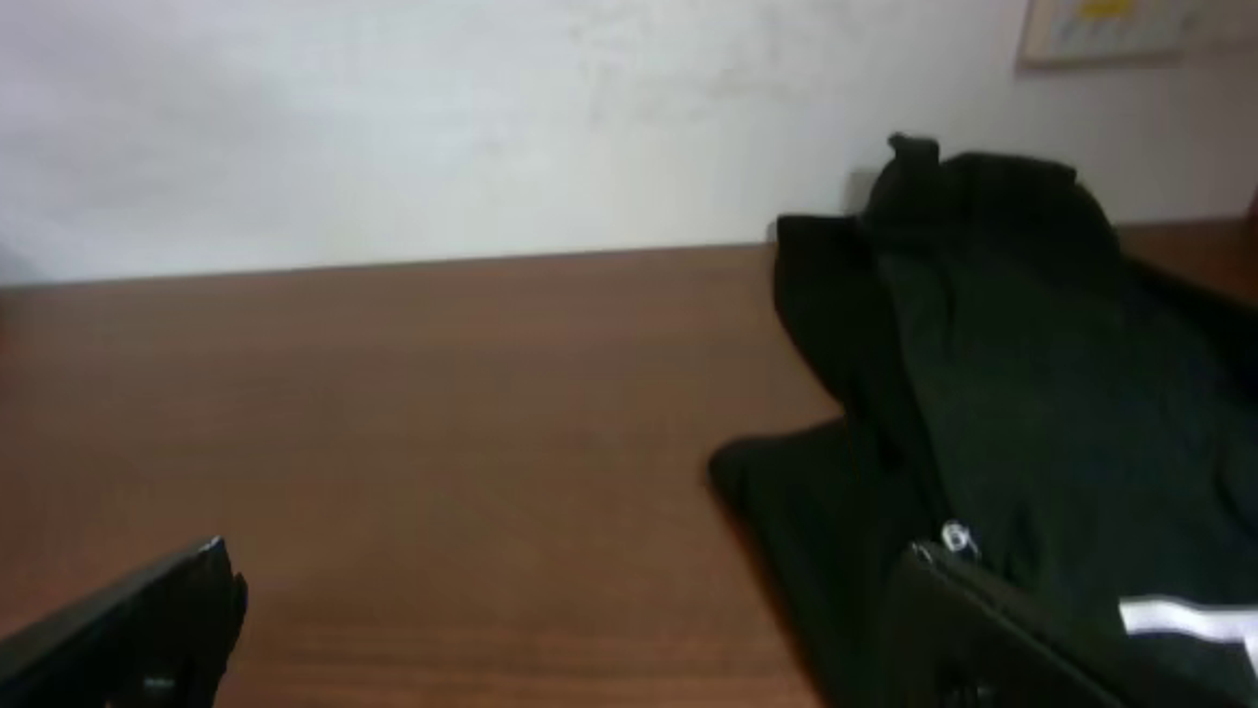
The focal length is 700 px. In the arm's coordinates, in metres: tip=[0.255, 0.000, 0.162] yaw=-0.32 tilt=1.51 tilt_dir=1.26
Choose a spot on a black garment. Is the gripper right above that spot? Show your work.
Black garment: at (1021, 365)
Going straight down, the gripper lands: below the image
Error right in the image ~ 0.245 m
Error up in the image ~ 0.266 m
Image right, in the arm's axes = (cos(yaw), sin(yaw)) = (cos(-0.32), sin(-0.32)) = (0.949, -0.315)
Image up, in the arm's axes = (-sin(yaw), cos(yaw)) = (0.315, 0.949)
Move = error right * image right + error up * image up = 0.245 * (0.949, -0.315) + 0.266 * (0.315, 0.949) = (0.316, 0.175) m
New position = tip + move = (0.255, 0.000) + (0.316, 0.175) = (0.571, 0.175) m
Distance to move = sqrt(0.316**2 + 0.175**2) = 0.361 m
Lined up (within 0.02 m)? 0.361 >= 0.02, so no
